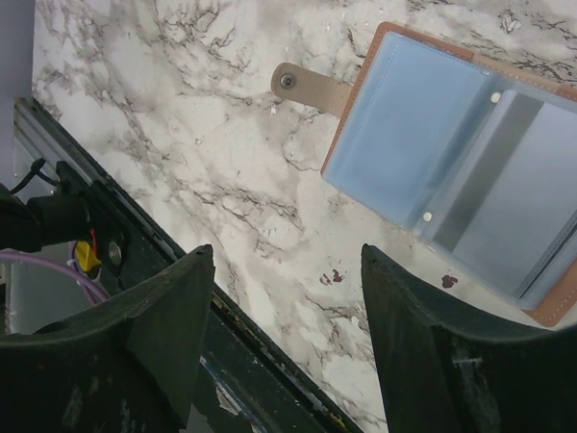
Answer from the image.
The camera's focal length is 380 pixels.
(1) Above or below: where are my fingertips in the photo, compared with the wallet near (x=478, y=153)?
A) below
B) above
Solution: A)
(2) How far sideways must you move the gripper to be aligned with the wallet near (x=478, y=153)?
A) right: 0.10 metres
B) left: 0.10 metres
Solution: A)
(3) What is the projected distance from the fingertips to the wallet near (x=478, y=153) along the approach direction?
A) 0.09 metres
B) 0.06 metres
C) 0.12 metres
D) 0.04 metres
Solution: B)
